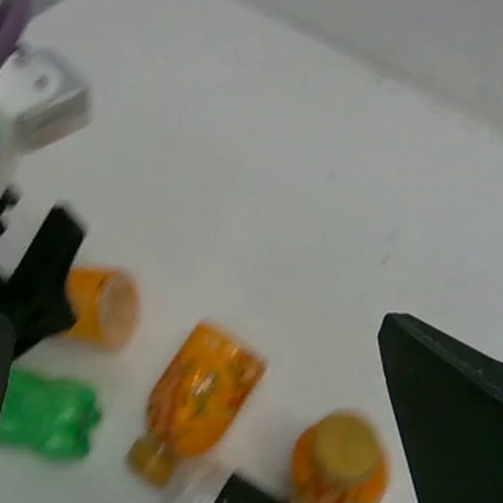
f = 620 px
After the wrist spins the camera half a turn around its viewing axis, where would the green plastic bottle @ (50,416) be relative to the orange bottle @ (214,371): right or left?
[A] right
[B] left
[A] right
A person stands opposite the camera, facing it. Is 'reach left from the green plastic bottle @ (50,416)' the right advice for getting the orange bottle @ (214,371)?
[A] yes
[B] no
[A] yes
